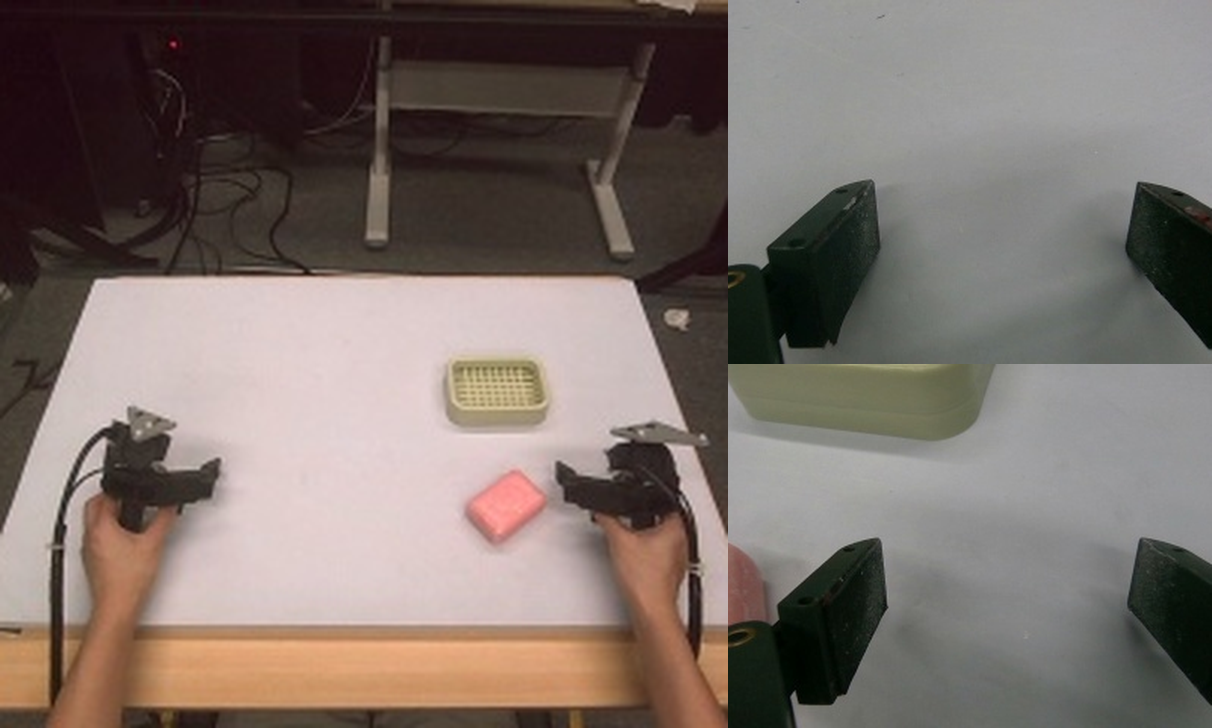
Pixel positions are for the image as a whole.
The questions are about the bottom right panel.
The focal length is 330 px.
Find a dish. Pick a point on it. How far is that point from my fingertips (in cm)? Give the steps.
Where the fingertips would meet: at (1006, 565), depth: about 11.2 cm
Dish: at (864, 393), depth: about 13.4 cm
Forward = object depth - fingertip depth = 13.4 - 11.2 = 2.2 cm
Right of the fingertips: about -5.6 cm
Down from the fingertips: about -6.9 cm
Total distance = sqrt(forward^2 + right^2 + down^2) = sqrt(2.2^2 + (-5.6)^2 + (-6.9)^2) = 9.2 cm
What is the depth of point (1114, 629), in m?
0.103
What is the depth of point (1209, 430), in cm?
14.3
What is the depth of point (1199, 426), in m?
0.144
